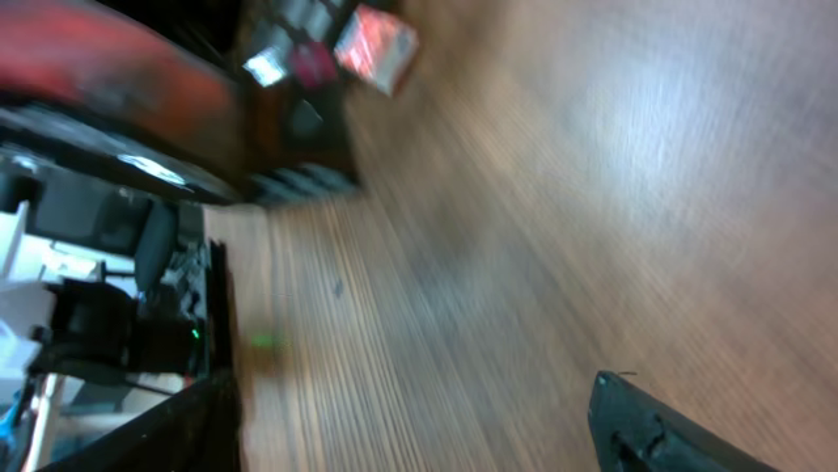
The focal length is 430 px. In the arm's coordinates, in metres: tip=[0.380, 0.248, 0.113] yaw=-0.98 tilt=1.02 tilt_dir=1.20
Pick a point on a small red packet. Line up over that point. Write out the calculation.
Small red packet: at (380, 41)
Going straight down, the gripper lands at: (613, 391)
Gap right in the picture: about -0.136 m
Gap up in the picture: about 0.262 m
Picture right, in the arm's axes = (cos(yaw), sin(yaw)) = (cos(-0.98), sin(-0.98)) = (0.557, -0.830)
Picture up, in the arm's axes = (-sin(yaw), cos(yaw)) = (0.830, 0.557)
Move = gap right * picture right + gap up * picture up = -0.136 * (0.557, -0.830) + 0.262 * (0.830, 0.557) = (0.142, 0.259) m
Goal = tip + move = (0.380, 0.248) + (0.142, 0.259) = (0.522, 0.507) m
Distance to move = sqrt(0.142^2 + 0.259^2) = 0.295 m
Already lined up (within 0.02 m)? 0.295 >= 0.02, so no
